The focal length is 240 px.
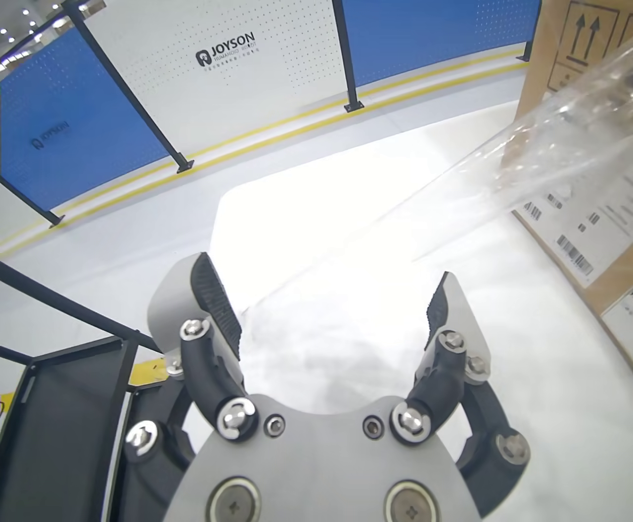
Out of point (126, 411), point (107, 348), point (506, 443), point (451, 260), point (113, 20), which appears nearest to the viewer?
point (506, 443)

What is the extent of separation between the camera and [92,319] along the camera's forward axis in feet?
1.326

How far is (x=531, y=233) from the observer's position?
0.196 metres

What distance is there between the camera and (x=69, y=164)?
1795 millimetres

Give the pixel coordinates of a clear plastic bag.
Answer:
(545, 163)

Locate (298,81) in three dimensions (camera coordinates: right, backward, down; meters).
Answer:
(-0.174, -1.702, -1.331)

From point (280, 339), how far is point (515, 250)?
0.213 m

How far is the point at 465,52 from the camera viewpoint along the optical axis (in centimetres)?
169.5

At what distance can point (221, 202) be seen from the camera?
350 millimetres

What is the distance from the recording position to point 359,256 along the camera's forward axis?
233 millimetres

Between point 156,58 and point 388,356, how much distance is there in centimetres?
218.5

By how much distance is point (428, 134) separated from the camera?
1.061ft

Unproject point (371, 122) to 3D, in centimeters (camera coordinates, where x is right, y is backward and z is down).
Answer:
(34.7, -163.8, -97.6)

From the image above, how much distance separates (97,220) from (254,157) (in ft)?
4.403

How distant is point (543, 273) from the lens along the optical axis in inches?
6.95

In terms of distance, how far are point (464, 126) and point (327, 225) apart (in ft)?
0.788

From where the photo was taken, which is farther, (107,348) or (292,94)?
(292,94)

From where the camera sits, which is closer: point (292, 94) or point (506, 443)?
point (506, 443)
